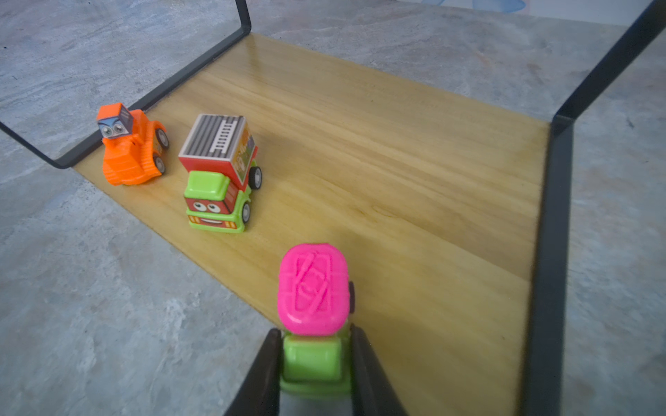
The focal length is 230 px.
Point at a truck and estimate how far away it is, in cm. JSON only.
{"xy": [220, 173], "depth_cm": 11.4}
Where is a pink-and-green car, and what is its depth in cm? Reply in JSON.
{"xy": [311, 288], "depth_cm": 7.9}
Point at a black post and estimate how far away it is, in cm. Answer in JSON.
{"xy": [551, 252], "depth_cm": 11.6}
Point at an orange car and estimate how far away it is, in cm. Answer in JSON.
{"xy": [130, 151], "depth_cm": 13.6}
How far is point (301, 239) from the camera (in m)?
0.127
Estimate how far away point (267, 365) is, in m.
0.070
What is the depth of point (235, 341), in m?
0.114
